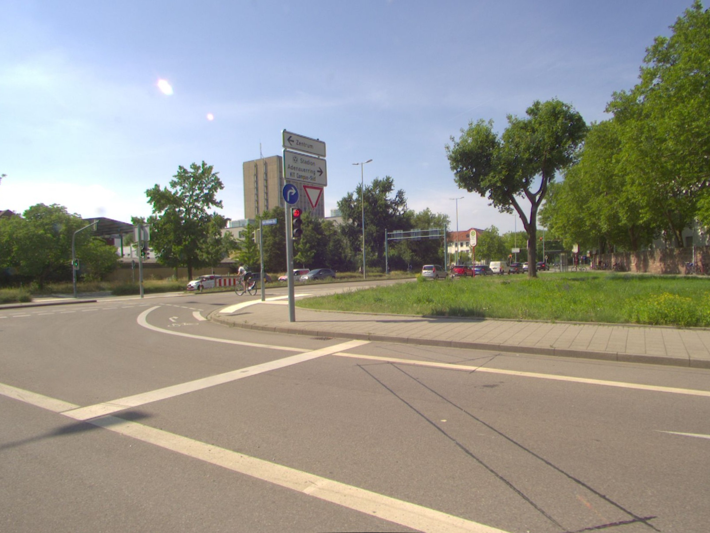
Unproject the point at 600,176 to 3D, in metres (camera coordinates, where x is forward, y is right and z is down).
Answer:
(37.87, 21.67, -7.65)

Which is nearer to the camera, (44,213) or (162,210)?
(44,213)

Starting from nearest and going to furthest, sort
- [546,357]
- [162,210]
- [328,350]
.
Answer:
1. [546,357]
2. [328,350]
3. [162,210]

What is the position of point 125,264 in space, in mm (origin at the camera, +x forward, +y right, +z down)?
(52149, -26948, -163)

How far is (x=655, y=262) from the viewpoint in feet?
140

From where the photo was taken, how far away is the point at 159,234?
53.7 meters

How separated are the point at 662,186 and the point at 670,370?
35961 mm

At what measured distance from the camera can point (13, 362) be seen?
26.4 ft

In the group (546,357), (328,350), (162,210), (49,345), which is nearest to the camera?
(546,357)

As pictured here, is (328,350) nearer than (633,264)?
Yes

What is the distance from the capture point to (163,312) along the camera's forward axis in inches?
664

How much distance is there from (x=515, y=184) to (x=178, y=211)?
147 ft

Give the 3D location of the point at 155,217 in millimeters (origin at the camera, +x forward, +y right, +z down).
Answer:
(53462, -23941, -5669)

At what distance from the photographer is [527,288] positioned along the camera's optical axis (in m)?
16.3

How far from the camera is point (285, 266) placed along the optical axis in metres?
80.2

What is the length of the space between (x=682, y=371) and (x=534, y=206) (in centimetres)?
2149

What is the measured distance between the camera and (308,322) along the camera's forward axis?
1224 centimetres

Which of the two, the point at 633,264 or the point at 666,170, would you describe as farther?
the point at 633,264

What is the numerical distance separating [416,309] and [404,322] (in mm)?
1642

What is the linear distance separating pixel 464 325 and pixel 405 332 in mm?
1622

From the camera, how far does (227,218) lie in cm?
5677

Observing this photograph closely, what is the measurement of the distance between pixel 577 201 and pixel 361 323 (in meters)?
42.0

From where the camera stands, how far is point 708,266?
3380cm
